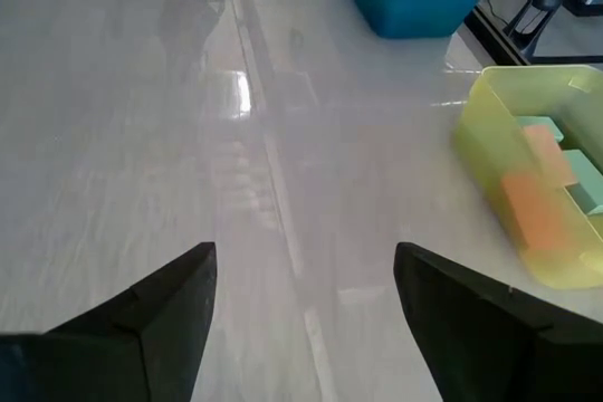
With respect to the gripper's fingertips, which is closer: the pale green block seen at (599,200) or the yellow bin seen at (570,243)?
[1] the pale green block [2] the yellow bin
2
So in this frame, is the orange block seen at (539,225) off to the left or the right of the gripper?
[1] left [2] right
2
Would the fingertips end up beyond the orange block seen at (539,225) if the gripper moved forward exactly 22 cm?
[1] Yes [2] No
1
